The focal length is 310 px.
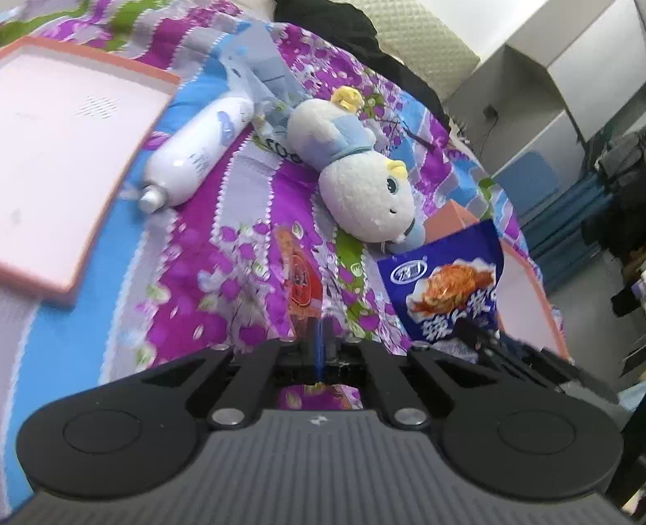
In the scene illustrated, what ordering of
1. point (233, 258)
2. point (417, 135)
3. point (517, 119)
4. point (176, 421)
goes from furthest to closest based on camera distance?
point (517, 119)
point (417, 135)
point (233, 258)
point (176, 421)

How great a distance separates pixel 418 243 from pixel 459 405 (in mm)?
385

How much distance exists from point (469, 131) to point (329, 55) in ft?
6.209

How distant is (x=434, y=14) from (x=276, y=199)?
1914 mm

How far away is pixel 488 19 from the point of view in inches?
52.49

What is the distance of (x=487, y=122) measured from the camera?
188.9cm

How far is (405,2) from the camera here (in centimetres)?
127.3

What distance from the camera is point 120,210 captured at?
9.39 inches

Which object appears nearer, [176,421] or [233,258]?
[176,421]

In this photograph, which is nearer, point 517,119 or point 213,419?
point 213,419

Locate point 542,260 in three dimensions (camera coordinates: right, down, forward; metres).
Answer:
(1.771, -0.005, 2.039)

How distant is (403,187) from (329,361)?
323mm

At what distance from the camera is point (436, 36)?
143.1 cm

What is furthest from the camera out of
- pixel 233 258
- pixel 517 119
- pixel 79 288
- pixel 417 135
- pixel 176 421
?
pixel 517 119

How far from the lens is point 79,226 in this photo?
19.8 centimetres

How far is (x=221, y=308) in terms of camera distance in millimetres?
239

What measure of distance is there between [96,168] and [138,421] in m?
0.285

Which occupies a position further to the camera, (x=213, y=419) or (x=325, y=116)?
(x=325, y=116)

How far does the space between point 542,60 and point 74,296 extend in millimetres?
2118

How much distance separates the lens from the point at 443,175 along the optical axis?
696 millimetres

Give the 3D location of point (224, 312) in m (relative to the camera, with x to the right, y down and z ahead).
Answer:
(-0.079, 0.041, 0.239)

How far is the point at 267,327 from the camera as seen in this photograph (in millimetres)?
244

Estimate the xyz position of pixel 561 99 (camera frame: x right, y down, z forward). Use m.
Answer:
(1.514, -1.011, 1.297)
